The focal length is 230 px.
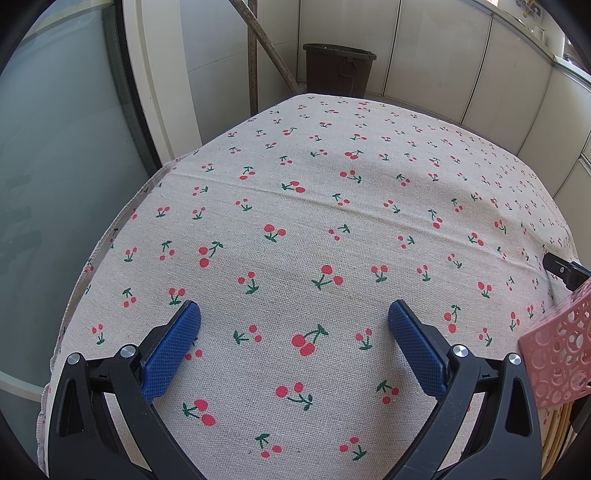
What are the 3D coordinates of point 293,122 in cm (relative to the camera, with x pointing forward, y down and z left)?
(21.7, -13.3, 0.1)

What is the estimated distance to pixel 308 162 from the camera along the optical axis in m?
0.18

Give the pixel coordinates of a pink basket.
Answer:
(557,358)

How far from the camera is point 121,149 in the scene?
6.30 inches

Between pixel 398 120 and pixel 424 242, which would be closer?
pixel 424 242

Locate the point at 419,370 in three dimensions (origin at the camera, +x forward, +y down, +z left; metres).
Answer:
(0.077, 0.053, -0.053)

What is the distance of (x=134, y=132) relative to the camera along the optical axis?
0.16 metres

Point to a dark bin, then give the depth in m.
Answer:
(338, 72), 0.578 m

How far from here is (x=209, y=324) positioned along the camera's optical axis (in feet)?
0.36

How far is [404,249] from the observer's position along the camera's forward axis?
137 mm

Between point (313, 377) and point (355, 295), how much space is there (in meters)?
0.05

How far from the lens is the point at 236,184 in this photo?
164mm

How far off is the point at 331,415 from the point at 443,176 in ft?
0.73

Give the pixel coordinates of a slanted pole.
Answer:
[269, 48]

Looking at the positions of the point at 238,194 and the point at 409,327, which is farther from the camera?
the point at 238,194

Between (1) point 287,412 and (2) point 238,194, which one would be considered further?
(2) point 238,194

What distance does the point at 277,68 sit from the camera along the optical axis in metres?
0.30

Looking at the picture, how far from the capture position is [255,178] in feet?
0.55

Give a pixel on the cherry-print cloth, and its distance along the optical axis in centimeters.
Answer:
[314, 206], 15.3 centimeters

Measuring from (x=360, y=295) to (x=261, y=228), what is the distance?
7.3cm

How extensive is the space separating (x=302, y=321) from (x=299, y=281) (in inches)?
0.90
